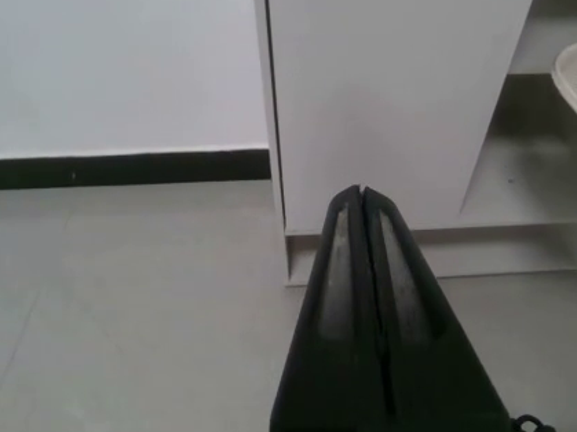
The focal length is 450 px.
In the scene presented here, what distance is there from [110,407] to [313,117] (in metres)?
0.424

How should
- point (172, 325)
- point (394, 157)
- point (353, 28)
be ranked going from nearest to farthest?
point (353, 28) < point (394, 157) < point (172, 325)

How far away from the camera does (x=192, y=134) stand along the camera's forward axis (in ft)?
2.329

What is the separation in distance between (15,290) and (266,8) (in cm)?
54.7

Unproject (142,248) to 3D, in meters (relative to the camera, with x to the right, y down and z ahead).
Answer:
(-0.217, 0.048, 0.693)

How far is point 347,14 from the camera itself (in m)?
0.356

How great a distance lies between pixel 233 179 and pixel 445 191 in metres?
0.373

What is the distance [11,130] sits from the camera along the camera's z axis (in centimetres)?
70.0

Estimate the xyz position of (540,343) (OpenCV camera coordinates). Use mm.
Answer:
(347, 175, 589)

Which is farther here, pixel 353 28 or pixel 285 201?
pixel 285 201

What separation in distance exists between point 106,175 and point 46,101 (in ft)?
0.452

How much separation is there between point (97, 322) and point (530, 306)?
23.96 inches

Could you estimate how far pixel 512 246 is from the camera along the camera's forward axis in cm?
66.7

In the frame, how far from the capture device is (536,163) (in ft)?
1.989

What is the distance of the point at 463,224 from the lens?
1.815 feet

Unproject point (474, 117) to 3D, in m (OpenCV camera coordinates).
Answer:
(0.184, -0.098, 0.432)

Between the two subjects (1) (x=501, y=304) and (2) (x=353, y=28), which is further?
(1) (x=501, y=304)

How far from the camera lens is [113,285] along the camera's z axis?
2.163 ft

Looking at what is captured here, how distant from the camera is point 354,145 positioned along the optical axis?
45.3cm

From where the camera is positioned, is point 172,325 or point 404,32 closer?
point 404,32

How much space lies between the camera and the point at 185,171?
2.452 ft

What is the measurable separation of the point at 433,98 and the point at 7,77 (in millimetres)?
572

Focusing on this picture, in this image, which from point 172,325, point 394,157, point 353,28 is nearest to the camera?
point 353,28
